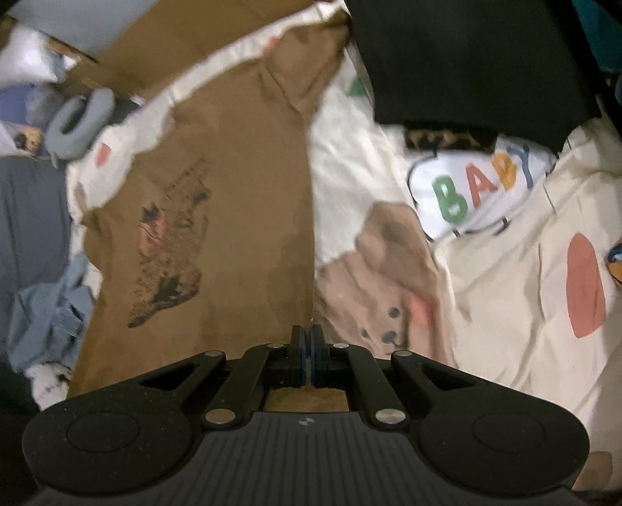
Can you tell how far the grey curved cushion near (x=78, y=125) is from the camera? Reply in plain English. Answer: The range from the camera to the grey curved cushion near (x=78, y=125) is 60.4 centimetres.
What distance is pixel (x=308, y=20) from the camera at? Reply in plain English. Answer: Pixel (x=308, y=20) is at a depth of 37.6 centimetres.
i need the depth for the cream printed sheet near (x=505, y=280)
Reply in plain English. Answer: The camera sees the cream printed sheet near (x=505, y=280) at a depth of 21.2 centimetres.
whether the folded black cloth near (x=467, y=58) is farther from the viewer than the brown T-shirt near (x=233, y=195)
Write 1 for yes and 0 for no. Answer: 0
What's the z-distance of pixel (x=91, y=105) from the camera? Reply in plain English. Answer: The scene depth at pixel (x=91, y=105) is 59.9 centimetres.
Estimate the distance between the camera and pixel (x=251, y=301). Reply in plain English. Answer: From the viewpoint of this photo, pixel (x=251, y=301) is 33.2 centimetres away.
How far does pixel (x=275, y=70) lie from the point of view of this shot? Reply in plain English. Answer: From the viewpoint of this photo, pixel (x=275, y=70) is 36.0 centimetres away.
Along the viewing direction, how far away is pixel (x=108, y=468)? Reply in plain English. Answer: The scene depth at pixel (x=108, y=468) is 3.2 centimetres.
